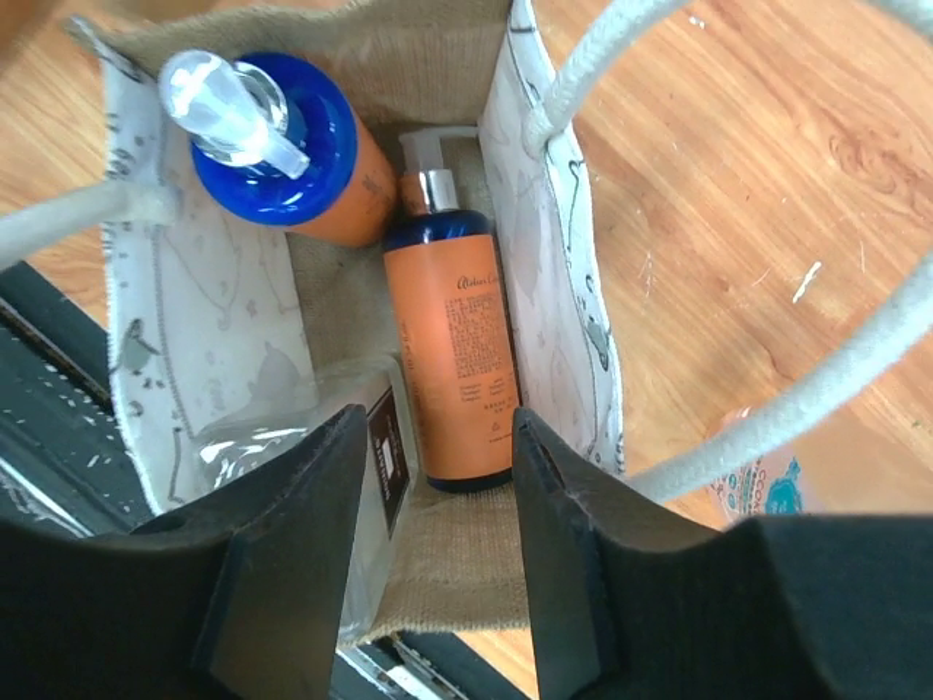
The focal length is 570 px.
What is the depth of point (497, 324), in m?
0.274
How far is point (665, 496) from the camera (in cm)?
16.1
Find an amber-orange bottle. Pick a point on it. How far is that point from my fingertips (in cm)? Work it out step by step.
Where the fingertips would meet: at (437, 420), depth ≈ 14.9 cm
Amber-orange bottle: at (442, 266), depth ≈ 26.9 cm
Forward = object depth - fingertip depth = 26.9 - 14.9 = 12.0 cm
Right of the fingertips ≈ -0.3 cm
Down from the fingertips ≈ -5.7 cm
Total distance = √(forward² + right² + down²) = √(12.0² + (-0.3)² + (-5.7)²) = 13.3 cm
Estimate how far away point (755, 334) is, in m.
0.323
